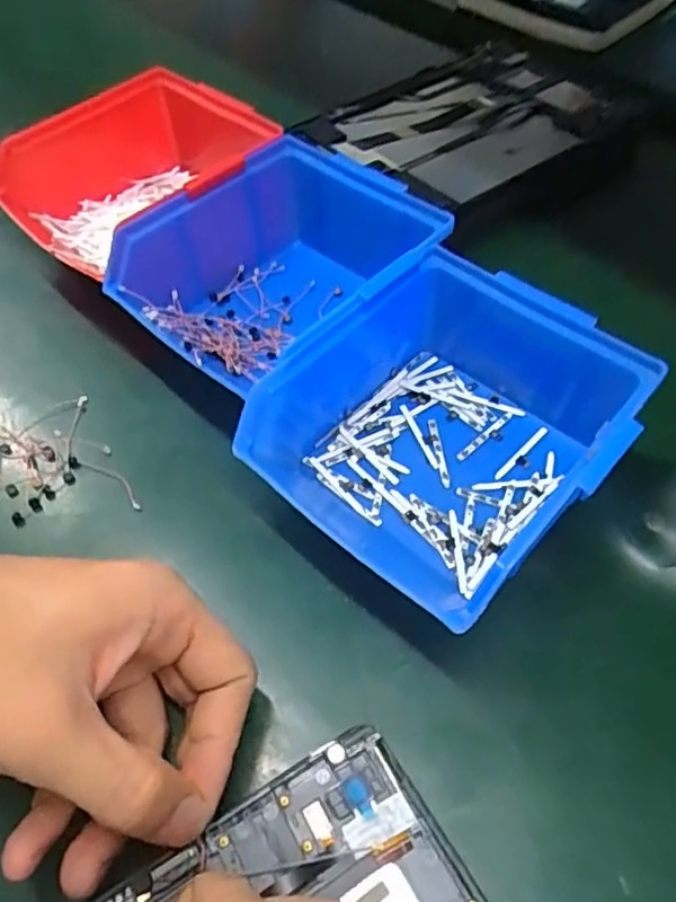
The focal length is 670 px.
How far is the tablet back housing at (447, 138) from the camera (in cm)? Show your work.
Opposite edges: (289, 132), (608, 106)
Real size: about 23.0 cm
Size in pixels = sqrt((608 - 289)^2 + (132 - 106)^2) = 320 px
Depth = focal length * real size / size in pixels = 670 * 23.0 / 320 = 48.2 cm
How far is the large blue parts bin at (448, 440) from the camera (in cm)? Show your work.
Opposite edges: (583, 310), (366, 567)
Real size: about 14.6 cm
Size in pixels = sqrt((583 - 366)^2 + (567 - 310)^2) = 336 px
Depth = focal length * real size / size in pixels = 670 * 14.6 / 336 = 29.1 cm
